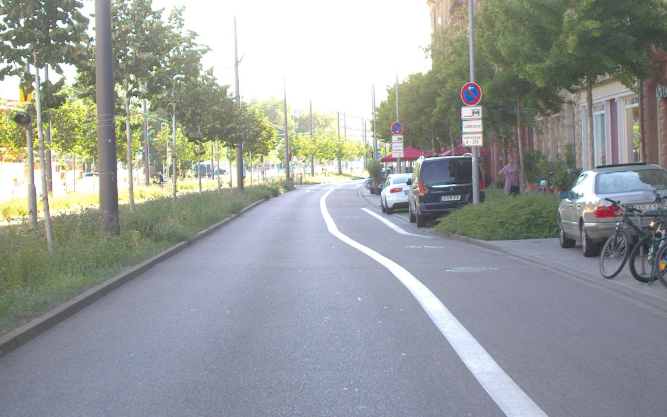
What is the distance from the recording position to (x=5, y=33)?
71.2 ft

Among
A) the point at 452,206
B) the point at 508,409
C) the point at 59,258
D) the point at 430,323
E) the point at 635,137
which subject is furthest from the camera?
the point at 635,137

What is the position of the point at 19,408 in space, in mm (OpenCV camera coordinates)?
(-2076, 1311, 9570)

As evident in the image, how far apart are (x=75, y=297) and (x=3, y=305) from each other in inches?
61.6

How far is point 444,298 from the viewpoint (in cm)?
1750

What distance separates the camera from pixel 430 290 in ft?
61.7

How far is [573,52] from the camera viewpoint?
31283 millimetres

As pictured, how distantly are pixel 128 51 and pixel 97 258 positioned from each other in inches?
436

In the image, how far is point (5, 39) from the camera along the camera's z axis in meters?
21.9

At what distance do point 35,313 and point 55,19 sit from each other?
8.30 metres

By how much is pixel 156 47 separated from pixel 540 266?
1111 cm

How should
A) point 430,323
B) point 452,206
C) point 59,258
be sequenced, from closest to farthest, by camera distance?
point 430,323
point 59,258
point 452,206

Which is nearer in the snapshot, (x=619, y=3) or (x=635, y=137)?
(x=619, y=3)

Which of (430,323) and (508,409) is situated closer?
(508,409)

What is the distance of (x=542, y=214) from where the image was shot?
30.9 meters

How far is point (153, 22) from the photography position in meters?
31.1

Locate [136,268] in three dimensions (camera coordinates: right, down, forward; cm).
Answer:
(-304, 92, 2236)

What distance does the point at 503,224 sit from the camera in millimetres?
31250

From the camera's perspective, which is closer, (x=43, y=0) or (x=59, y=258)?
(x=59, y=258)

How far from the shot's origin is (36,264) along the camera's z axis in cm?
1893

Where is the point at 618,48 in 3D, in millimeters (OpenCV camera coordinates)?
(6201, -3459, 31513)

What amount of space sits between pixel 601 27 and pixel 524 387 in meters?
19.5

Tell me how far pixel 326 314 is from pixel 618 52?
17.4m
